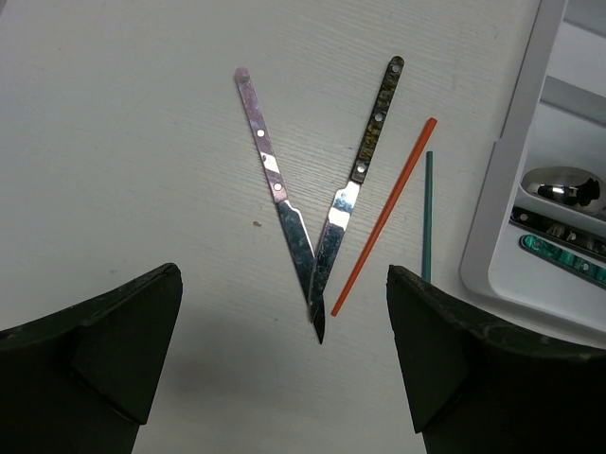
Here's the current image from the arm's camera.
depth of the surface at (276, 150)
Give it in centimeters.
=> Approximately 31.1 centimeters
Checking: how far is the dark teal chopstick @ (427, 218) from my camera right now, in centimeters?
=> Approximately 31.7 centimeters
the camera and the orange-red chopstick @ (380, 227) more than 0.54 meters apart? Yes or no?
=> No
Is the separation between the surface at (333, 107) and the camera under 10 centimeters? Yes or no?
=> No
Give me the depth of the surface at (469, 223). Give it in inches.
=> Approximately 12.6 inches
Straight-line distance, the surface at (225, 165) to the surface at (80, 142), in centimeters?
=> Approximately 11.8 centimeters
